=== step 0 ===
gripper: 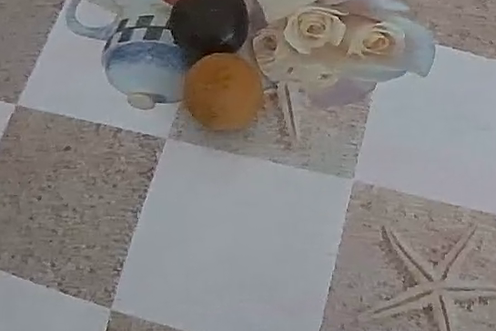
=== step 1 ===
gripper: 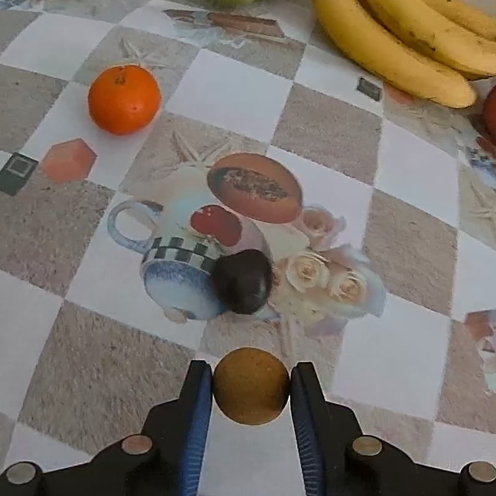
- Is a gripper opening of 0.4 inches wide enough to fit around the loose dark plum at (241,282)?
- no
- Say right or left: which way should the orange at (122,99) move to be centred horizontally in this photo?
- right
